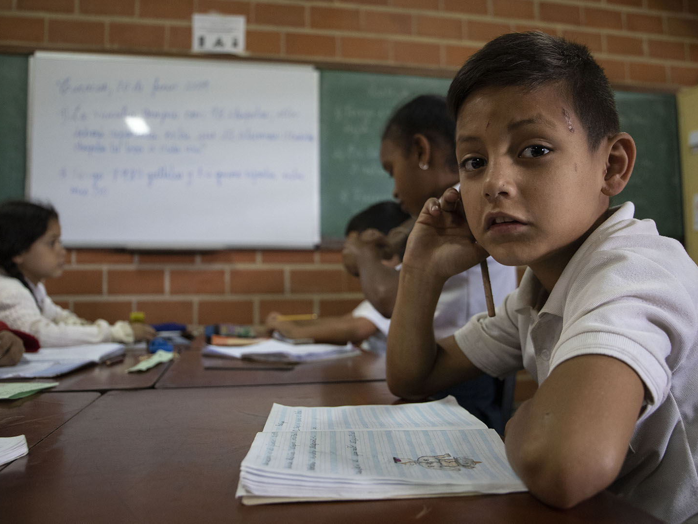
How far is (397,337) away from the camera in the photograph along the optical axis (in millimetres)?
931

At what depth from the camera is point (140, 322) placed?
7.60 ft

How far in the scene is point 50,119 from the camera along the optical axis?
2.57 meters

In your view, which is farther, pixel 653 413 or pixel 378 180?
pixel 378 180

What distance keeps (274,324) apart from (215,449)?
4.44ft

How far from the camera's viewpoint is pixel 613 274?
1.83 feet

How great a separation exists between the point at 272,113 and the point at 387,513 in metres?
2.47

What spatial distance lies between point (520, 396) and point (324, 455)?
236 cm

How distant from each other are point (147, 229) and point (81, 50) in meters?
0.87

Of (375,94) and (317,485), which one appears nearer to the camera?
(317,485)

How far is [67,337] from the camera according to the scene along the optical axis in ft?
5.87

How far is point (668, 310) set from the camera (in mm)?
524

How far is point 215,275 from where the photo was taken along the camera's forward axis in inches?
104

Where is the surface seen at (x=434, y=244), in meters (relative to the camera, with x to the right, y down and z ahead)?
(0.15, -0.03, 0.99)

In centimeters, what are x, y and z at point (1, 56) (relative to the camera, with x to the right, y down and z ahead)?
(-154, -91, 255)

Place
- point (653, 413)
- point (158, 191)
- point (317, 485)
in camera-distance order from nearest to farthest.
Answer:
point (317, 485)
point (653, 413)
point (158, 191)

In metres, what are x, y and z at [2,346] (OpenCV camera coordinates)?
(-0.74, 0.18, 1.22)

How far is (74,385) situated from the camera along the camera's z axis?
105 cm

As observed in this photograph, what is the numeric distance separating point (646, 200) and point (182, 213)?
2.43 meters

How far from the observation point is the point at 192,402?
880 mm

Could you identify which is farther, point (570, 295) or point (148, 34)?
point (148, 34)

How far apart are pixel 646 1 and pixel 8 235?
334 cm

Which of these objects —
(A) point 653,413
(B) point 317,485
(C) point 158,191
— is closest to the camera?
(B) point 317,485
